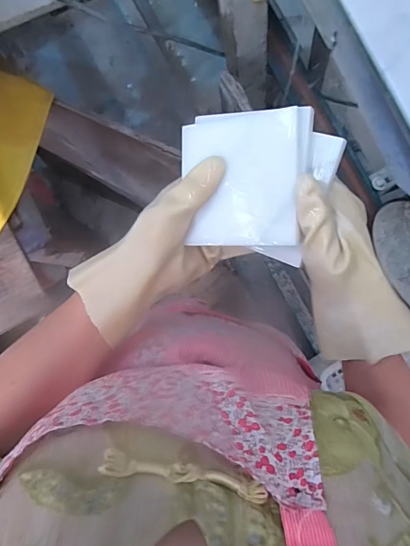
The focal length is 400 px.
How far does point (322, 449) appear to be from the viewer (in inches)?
8.28

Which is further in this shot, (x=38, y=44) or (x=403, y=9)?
(x=38, y=44)

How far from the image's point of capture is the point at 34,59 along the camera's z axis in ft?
4.158

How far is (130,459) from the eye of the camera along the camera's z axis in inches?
7.47

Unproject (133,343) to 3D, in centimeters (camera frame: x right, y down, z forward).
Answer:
(-6.6, 6.5, 37.4)

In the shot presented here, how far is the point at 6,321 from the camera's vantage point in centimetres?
45.5

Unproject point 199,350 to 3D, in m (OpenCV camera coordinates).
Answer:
(-0.005, 0.069, 0.360)

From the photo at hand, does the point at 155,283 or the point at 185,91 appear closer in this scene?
the point at 155,283

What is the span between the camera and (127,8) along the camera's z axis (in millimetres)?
1088

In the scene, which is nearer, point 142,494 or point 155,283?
point 142,494

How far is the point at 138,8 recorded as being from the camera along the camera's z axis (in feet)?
3.590

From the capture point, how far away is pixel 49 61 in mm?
1270

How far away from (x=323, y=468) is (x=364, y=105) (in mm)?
525

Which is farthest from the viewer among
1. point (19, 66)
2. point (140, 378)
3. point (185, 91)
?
point (19, 66)

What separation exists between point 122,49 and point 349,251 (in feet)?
4.065

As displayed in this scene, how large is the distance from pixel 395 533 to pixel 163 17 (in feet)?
5.089

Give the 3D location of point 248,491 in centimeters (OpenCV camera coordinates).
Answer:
(2.1, 10.4, 19.5)

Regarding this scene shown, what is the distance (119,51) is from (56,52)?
20.5cm

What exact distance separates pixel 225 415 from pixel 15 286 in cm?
32.1

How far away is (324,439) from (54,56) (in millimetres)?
1423

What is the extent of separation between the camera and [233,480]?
198 millimetres

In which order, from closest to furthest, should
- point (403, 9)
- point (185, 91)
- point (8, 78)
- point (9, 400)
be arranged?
point (9, 400) < point (403, 9) < point (8, 78) < point (185, 91)

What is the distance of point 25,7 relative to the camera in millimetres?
547
